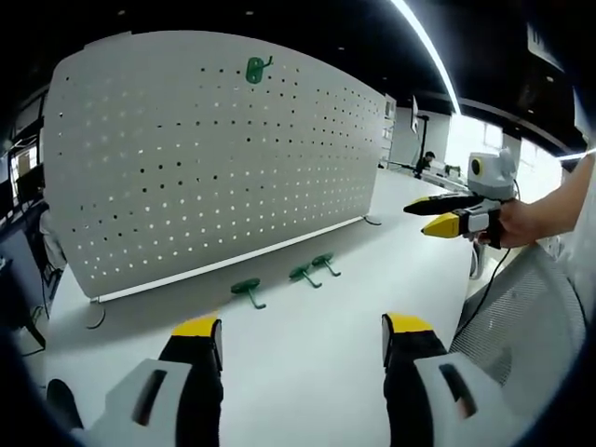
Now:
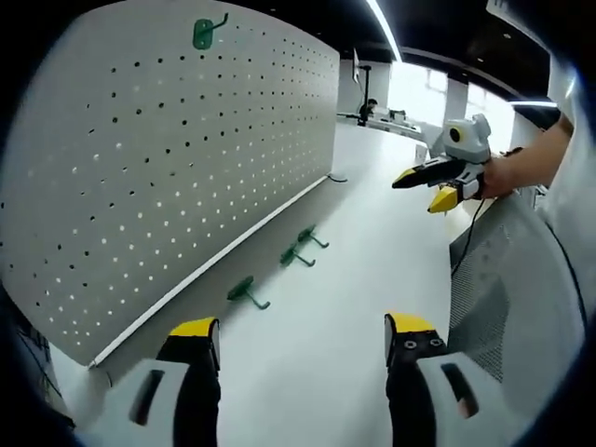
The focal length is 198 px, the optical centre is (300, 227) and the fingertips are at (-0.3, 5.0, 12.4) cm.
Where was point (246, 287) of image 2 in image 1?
[250, 287]
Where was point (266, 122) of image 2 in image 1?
[305, 154]
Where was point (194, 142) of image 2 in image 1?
[237, 157]
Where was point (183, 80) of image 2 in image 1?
[234, 106]
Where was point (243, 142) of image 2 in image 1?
[281, 167]
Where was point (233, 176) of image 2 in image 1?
[267, 194]
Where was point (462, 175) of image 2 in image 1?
[473, 207]
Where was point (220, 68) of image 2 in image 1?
[267, 101]
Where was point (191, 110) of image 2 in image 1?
[238, 131]
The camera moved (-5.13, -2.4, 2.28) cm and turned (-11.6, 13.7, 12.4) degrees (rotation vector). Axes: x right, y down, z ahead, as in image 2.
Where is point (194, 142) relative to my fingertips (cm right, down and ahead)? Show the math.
In image 1: (237, 157)
Lens distortion: too large to triangulate
Estimated depth ≈ 18.7 cm
Right of the camera ≈ -12.2 cm
Down from the camera ≈ -9.8 cm
From the fingertips = (right, down, depth) − fingertips = (-12.2, -9.8, 18.7) − (-0.3, 5.0, 12.4) = (-11.9, -14.8, 6.3) cm
Between the fingers? no
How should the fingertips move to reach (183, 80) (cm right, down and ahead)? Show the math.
In image 1: (234, 106)
Lens distortion: too large to triangulate
Estimated depth ≈ 13.6 cm
Right of the camera ≈ -12.3 cm
Down from the camera ≈ -15.5 cm
From the fingertips = (right, down, depth) − fingertips = (-12.3, -15.5, 13.6) − (-0.3, 5.0, 12.4) = (-12.0, -20.5, 1.2) cm
Between the fingers? no
